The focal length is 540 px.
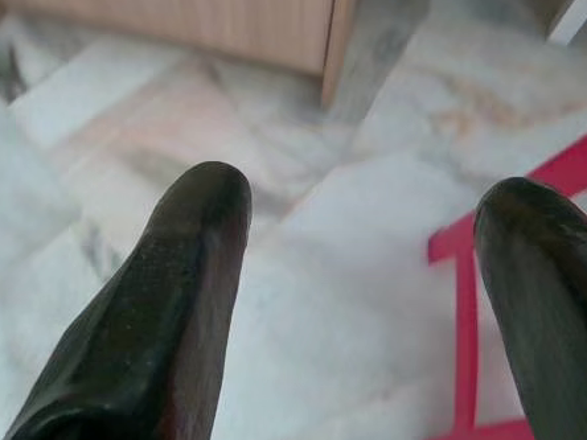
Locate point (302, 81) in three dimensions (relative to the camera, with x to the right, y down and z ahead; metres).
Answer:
(0.015, -0.225, 0.858)

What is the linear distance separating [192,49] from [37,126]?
0.263 m

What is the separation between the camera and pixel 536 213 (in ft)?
0.272

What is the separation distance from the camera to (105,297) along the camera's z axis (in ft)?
0.217

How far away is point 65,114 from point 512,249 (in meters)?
0.847

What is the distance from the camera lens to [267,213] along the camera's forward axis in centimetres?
77.5

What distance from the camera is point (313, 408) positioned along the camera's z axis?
0.681m

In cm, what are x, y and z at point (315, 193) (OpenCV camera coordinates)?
(3.3, -3.9, 78.9)

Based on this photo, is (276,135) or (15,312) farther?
(276,135)

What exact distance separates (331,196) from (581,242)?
2.356 ft

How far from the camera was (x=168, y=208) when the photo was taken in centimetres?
8.6

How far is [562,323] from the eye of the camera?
2.76 inches

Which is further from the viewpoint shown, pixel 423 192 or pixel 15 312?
pixel 423 192

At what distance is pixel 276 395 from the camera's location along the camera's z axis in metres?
0.685

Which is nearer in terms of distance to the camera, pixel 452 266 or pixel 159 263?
pixel 159 263

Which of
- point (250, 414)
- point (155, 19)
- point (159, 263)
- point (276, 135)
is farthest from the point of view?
point (276, 135)

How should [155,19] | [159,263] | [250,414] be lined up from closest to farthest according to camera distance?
[159,263] → [250,414] → [155,19]

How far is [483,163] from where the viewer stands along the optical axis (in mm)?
817

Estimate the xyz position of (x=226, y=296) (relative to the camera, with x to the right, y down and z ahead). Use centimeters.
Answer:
(-1.1, 1.2, 9.0)

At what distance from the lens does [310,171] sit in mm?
802

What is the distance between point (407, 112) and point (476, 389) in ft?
1.466

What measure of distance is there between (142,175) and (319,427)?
1.385 feet

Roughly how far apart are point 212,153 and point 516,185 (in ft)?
2.406
